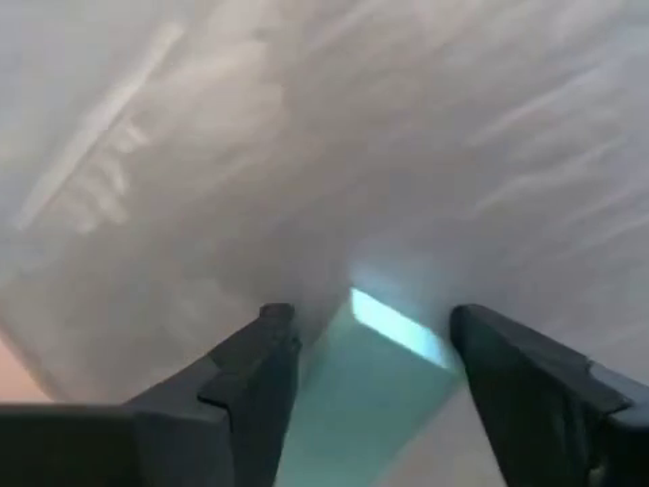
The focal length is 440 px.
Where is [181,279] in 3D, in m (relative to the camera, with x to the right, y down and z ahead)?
(-0.032, 0.008, 0.099)

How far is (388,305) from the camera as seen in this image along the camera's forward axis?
10.1 centimetres

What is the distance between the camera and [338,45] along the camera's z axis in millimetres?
81

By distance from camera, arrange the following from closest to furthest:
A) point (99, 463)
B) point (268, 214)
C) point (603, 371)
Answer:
point (99, 463), point (603, 371), point (268, 214)

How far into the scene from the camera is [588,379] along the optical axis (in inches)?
2.55

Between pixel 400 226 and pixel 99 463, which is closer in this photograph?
pixel 99 463

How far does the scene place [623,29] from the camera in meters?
0.080

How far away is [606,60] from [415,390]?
0.076m

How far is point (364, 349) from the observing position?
3.64 inches

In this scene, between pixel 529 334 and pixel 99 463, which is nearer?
pixel 99 463

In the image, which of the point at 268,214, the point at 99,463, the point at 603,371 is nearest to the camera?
the point at 99,463

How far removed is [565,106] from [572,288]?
1.63 inches

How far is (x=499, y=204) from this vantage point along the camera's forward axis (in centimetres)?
9.2

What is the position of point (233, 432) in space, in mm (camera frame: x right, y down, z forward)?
(-13, 26, 61)

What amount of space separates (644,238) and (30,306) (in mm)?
141

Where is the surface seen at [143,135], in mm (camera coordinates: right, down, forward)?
(-36, -21, 88)

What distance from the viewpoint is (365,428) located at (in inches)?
3.97

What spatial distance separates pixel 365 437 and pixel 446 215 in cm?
5.5

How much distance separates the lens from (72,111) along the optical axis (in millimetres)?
86

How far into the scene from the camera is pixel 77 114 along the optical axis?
0.086m

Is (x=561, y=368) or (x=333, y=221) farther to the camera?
(x=333, y=221)

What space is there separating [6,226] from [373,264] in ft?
0.265

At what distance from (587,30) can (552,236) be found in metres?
0.041
